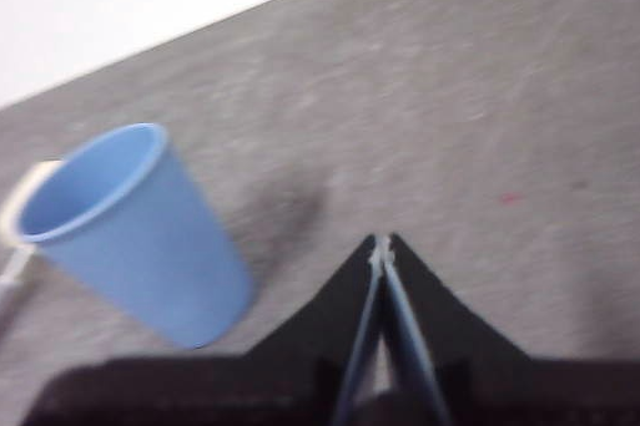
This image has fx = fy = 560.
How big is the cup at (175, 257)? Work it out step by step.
True span ≈ 12.7 cm
Endpoints: (66, 157), (239, 317)
Span in pixels = √((239 − 66)² + (317 − 157)²) = 236 px
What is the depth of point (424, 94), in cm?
42.0
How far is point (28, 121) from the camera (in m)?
0.783
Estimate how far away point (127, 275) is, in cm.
26.5
